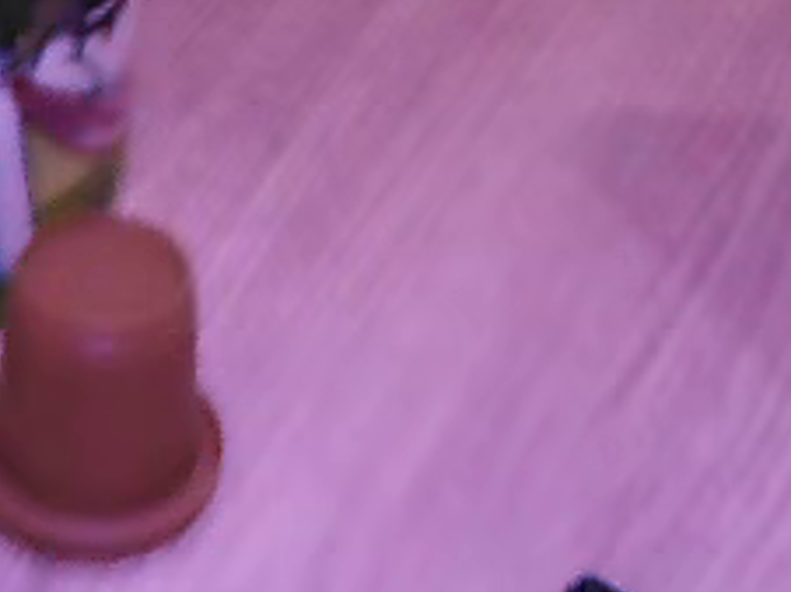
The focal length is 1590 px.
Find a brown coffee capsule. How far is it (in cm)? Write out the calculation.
Pixel: (92, 439)
Opposite edges: (92, 218), (92, 555)
Apparent span = 555 - 218 = 337 px
True span ≈ 3.7 cm
Distance from the camera = focal length * true span / apparent span = 1590 * 3.7 / 337 = 17.5 cm
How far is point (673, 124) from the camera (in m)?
0.235
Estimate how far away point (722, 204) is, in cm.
22.2
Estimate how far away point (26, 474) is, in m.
0.173
